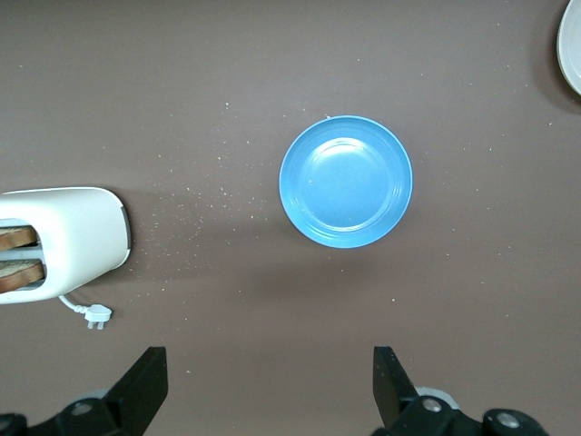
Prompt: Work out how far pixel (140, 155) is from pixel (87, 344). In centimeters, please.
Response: 35.2

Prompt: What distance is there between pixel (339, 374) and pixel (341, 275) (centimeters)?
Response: 18.3

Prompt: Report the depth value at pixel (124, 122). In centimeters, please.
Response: 54.4

